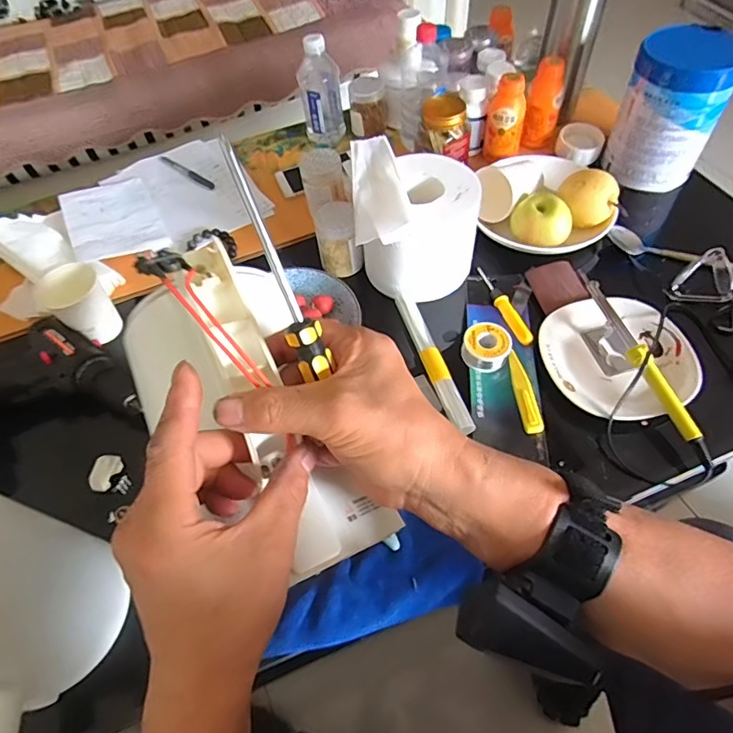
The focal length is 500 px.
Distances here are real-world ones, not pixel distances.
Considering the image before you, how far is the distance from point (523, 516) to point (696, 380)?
391 mm

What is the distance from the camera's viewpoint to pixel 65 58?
116.6 centimetres

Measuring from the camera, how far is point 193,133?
1242 mm

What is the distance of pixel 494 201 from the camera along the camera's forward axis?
65.4 centimetres

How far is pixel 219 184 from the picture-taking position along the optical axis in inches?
30.42

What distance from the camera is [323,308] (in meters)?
0.610

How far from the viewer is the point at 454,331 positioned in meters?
0.609

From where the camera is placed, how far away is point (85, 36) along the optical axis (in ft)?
4.016

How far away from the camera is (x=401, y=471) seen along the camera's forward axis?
0.830 feet

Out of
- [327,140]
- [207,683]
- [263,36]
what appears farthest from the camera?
[263,36]

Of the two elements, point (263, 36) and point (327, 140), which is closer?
point (327, 140)

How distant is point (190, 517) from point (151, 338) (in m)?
0.198

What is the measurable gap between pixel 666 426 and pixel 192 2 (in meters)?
1.492

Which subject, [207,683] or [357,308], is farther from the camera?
[357,308]

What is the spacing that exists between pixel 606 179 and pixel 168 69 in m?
1.039

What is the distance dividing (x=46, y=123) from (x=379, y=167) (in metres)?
0.952

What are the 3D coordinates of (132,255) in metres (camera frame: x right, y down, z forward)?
(-0.330, -0.156, 0.699)

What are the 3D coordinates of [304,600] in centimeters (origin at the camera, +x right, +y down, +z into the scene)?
(-5.6, 21.2, 44.9)

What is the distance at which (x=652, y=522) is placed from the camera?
262mm

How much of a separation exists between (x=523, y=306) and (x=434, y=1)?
1.085m

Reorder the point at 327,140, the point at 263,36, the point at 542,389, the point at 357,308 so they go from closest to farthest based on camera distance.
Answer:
the point at 542,389
the point at 357,308
the point at 327,140
the point at 263,36

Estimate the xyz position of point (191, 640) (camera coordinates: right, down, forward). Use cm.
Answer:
(-7.8, 12.1, 22.0)

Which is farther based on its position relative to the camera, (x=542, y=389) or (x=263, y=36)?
(x=263, y=36)
